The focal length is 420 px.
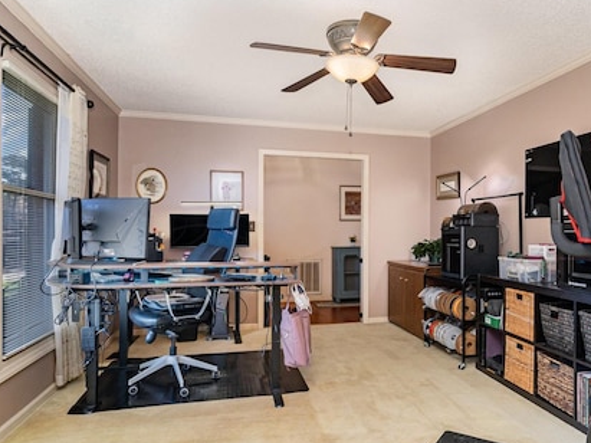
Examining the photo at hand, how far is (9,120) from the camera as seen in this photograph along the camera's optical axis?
9.63ft

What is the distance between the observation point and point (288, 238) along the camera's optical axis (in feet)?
23.7

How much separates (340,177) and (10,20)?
5.18m

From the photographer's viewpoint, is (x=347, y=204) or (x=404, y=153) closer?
(x=404, y=153)

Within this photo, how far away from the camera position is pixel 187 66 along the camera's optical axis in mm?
3666

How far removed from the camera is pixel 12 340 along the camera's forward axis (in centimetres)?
291

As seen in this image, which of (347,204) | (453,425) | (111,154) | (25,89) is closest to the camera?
(453,425)

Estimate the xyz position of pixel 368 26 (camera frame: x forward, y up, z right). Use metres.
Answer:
(2.08, 0.96, 0.37)

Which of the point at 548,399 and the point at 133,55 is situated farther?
the point at 133,55

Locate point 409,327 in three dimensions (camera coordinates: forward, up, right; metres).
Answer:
(4.84, -1.24, 1.35)

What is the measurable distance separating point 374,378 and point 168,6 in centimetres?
300

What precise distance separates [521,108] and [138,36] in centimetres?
319

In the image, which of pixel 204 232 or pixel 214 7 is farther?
pixel 204 232

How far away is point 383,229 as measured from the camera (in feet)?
18.1

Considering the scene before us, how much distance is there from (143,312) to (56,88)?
71.3 inches

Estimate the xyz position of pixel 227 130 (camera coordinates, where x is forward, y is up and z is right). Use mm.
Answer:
(5310, 1101, -780)

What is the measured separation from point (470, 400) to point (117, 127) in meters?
4.58

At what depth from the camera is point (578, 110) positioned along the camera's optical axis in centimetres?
300

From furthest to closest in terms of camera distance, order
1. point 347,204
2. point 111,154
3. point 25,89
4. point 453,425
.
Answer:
point 347,204
point 111,154
point 25,89
point 453,425

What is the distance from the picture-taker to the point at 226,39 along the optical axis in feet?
10.1

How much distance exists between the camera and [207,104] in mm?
4746

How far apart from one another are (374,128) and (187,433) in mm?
4099

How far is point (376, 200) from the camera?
551 cm
